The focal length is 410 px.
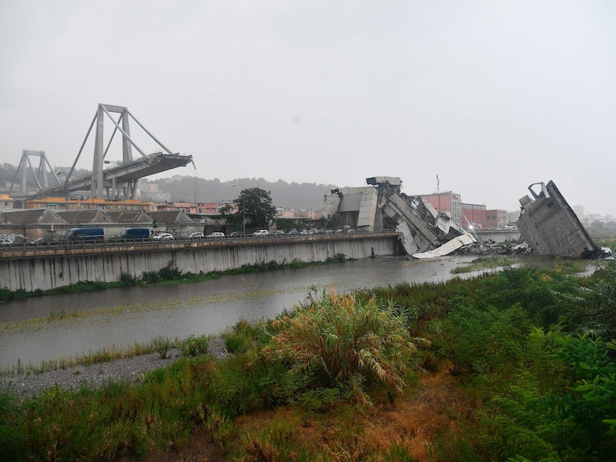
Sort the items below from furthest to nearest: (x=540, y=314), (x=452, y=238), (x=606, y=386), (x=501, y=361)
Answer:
(x=452, y=238) > (x=540, y=314) > (x=501, y=361) > (x=606, y=386)

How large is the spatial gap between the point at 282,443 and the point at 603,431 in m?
4.04

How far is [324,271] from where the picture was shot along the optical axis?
40.3 meters

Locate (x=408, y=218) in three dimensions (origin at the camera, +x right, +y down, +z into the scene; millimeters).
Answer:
(14489, -1725, 59507)

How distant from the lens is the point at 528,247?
50.6 meters

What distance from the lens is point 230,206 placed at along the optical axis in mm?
55293

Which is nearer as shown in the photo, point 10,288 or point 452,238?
point 10,288

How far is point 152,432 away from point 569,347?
620 centimetres

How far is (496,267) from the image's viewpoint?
3623cm

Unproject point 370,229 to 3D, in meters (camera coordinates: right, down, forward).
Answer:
(9.31, -0.23, 61.29)

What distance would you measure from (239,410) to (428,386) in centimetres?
379

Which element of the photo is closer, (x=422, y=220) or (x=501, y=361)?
(x=501, y=361)

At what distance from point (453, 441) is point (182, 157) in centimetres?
5959

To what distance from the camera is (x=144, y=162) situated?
2395 inches

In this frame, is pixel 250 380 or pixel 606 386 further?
pixel 250 380

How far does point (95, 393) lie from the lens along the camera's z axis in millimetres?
9052

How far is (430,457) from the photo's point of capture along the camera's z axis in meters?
5.35

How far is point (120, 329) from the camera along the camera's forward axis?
720 inches

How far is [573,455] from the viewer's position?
3721 millimetres

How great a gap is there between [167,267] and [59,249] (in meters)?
8.14

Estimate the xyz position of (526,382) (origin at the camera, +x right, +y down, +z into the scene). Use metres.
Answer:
(3.07, 2.13, 5.77)

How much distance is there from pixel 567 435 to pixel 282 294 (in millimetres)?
23380

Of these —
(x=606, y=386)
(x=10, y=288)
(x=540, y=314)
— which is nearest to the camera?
(x=606, y=386)
